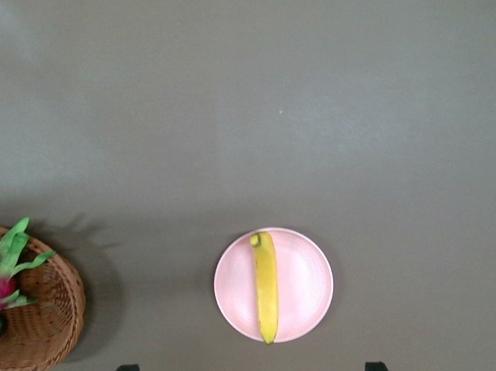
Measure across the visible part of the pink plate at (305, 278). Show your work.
Physical size ≈ 19.7 cm
Opposite edges: (214, 285), (332, 285)
Size in pixels = 332 − 214 = 118 px
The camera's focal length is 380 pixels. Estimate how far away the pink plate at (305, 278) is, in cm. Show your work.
Distance from the camera = focal length × physical size ÷ size in pixels = 380 × 19.7 ÷ 118 = 63.4 cm
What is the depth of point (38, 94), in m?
0.599
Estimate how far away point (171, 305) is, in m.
0.662
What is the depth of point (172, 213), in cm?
63.3
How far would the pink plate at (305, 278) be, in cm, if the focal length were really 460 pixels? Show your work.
Distance from the camera = focal length × physical size ÷ size in pixels = 460 × 19.7 ÷ 118 = 76.8 cm
